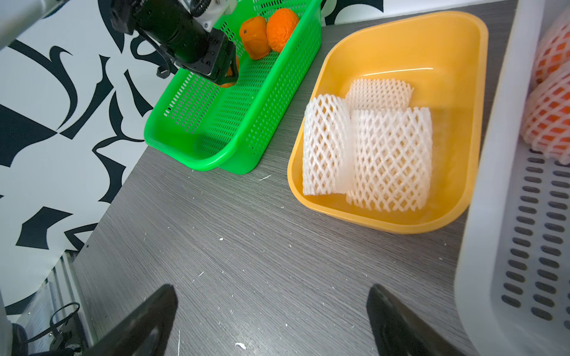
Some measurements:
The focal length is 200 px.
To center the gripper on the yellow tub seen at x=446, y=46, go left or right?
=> right
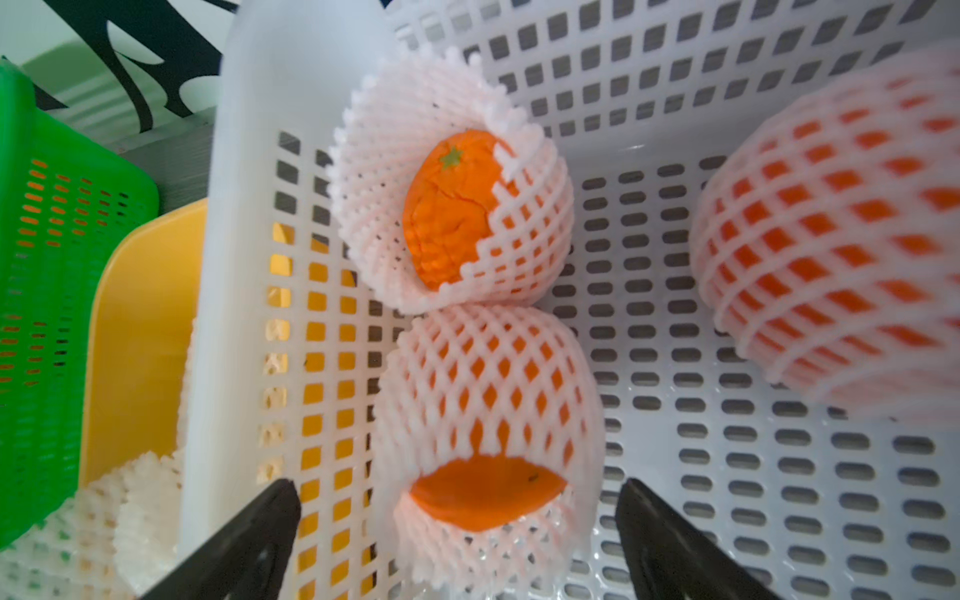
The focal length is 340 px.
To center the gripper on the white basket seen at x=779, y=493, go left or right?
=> right
